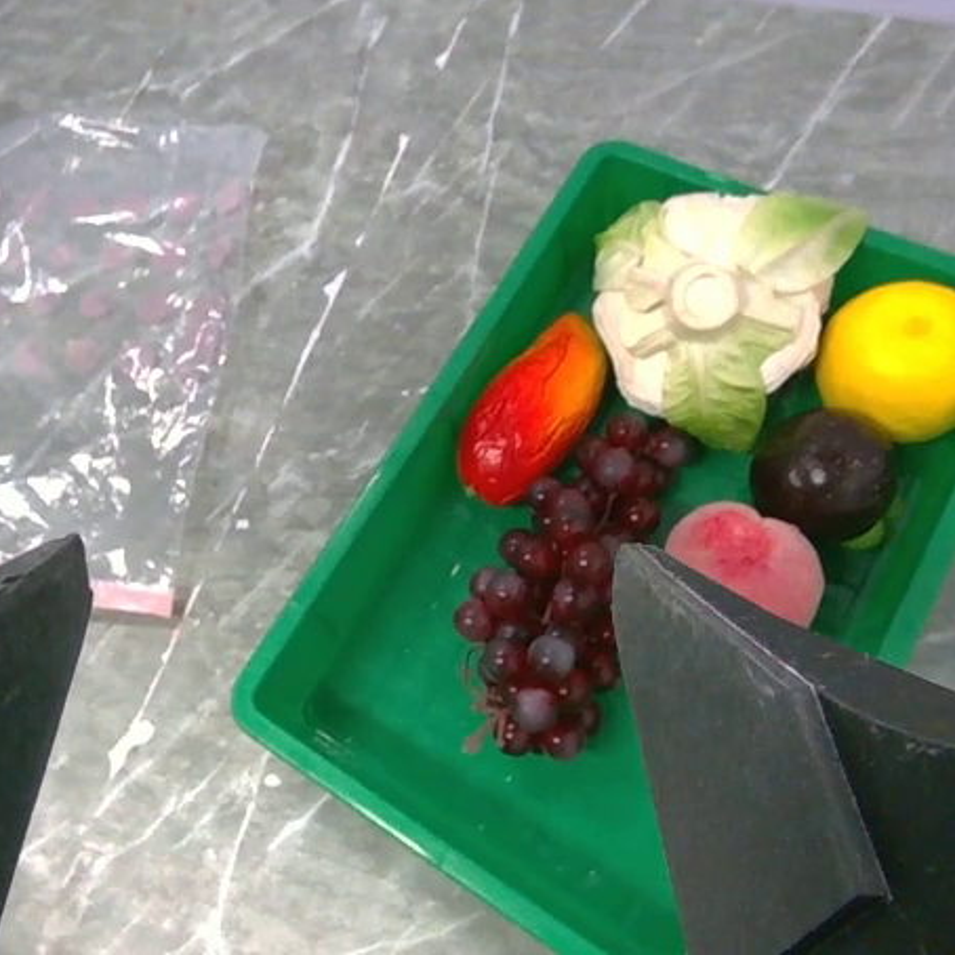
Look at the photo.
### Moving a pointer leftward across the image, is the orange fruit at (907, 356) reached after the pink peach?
no

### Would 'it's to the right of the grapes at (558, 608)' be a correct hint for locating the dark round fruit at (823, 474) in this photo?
yes

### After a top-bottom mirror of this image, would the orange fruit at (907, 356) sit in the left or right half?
right

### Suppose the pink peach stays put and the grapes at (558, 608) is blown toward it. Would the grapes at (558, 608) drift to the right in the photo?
yes

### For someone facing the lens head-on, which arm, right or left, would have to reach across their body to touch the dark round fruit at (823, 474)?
right

